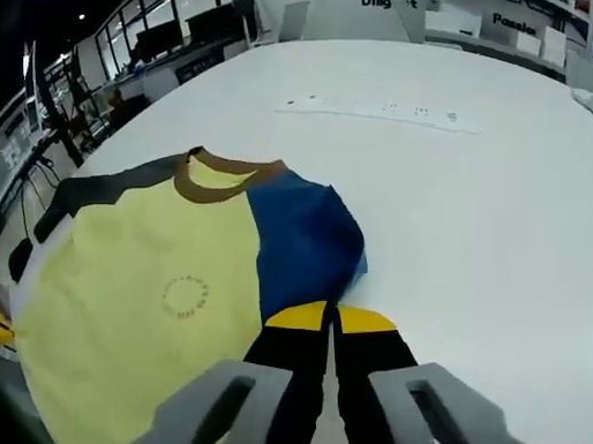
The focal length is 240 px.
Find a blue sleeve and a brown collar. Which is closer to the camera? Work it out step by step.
Blue sleeve: at (309, 256), depth ~ 14.3 cm
Brown collar: at (263, 172), depth ~ 23.2 cm
Depths: 14.3 < 23.2
Closer: blue sleeve
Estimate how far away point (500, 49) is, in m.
1.228
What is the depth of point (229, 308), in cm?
13.5
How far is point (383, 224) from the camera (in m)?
0.186
